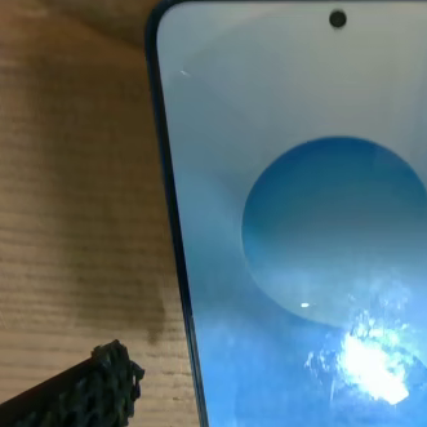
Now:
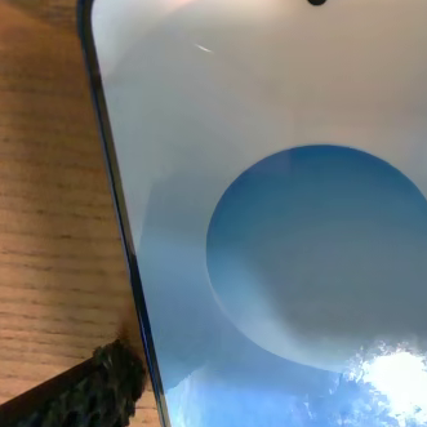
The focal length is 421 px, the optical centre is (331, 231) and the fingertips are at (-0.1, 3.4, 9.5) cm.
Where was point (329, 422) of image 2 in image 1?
[339, 374]
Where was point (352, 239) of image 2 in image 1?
[362, 213]
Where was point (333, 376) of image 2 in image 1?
[344, 332]
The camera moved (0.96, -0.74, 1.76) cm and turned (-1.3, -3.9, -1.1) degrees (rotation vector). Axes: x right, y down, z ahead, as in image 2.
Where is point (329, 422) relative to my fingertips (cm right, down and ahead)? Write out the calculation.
In image 1: (339, 374)
Lens distortion: small
Without the rotation = (339, 374) rotated by (1.3, 3.9, 1.1) degrees = (365, 364)
Shift in y = 364 − 422 = -58 px
Pixels from centre = 364 − 231 = 133 px
Depth = (focal length × move down − pixels from centre × move ahead) ÷ shift = (421 × (-0.74) − 133 × 1.76) ÷ (-58) = (-311.54 − 234.08) ÷ (-58) = -545.62 ÷ (-58) = 9.4 cm
Right of the camera = (x − centre x) × depth ÷ focal length = (329 − 331) × 9.4 ÷ 421 = 0.0 cm
Down from the camera = (y − centre y) × depth ÷ focal length = (422 − 231) × 9.4 ÷ 421 = 4.3 cm
From the fingertips = (right, down, depth) − fingertips = (0.0, 4.3, 9.4) − (-0.1, 3.4, 9.5) = (0.1, 0.9, -0.1) cm
Between the fingers? yes
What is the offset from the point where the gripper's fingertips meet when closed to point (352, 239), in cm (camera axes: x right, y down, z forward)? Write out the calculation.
In image 1: (362, 213)
Lens distortion: small
Without the rotation = (362, 213) rotated by (1.3, 3.9, 1.1) degrees = (391, 204)
Shift in x = 391 − 352 = 39 px
Pixels from centre = 391 − 331 = 60 px
Depth = (focal length × move right − pixels from centre × move ahead) ÷ shift = (421 × 0.96 − 60 × 1.76) ÷ 39 = (404.16 − 105.6) ÷ 39 = 298.56 ÷ 39 = 7.7 cm
Right of the camera = (x − centre x) × depth ÷ focal length = (352 − 331) × 7.7 ÷ 421 = 0.4 cm
Down from the camera = (y − centre y) × depth ÷ focal length = (239 − 231) × 7.7 ÷ 421 = 0.1 cm
From the fingertips = (right, down, depth) − fingertips = (0.4, 0.1, 7.7) − (-0.1, 3.4, 9.5) = (0.5, -3.3, -1.8) cm
Between the fingers? no
